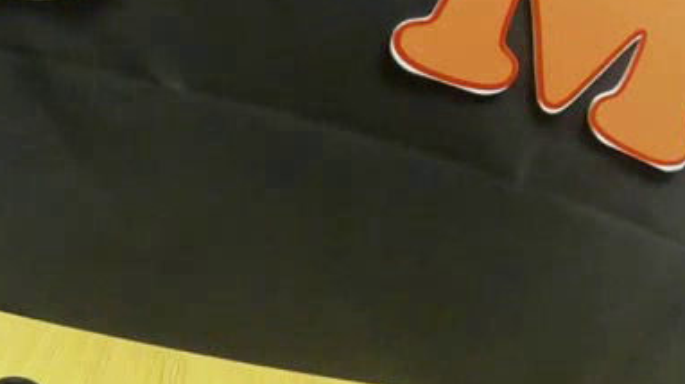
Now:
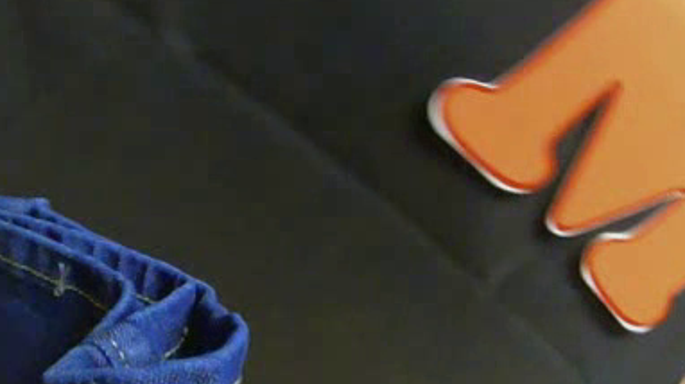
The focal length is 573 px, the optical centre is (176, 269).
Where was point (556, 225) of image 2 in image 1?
[549, 105]
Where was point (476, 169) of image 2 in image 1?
[455, 88]
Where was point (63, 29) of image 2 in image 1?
[81, 106]
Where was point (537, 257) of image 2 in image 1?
[549, 139]
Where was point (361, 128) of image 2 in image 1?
[349, 94]
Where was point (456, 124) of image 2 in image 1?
[418, 59]
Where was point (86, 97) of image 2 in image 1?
[126, 153]
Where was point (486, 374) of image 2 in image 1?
[568, 261]
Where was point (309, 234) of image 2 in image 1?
[355, 196]
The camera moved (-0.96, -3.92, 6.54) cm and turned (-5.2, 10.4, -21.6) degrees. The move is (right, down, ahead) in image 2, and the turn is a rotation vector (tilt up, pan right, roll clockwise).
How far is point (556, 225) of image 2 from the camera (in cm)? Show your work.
Match in image 1: (549, 105)
Lens distortion: too large to triangulate
Depth by eye ≈ 37.4 cm
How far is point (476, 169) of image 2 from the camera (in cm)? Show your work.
Match in image 1: (455, 88)
Lens distortion: too large to triangulate
Depth by eye ≈ 37.1 cm
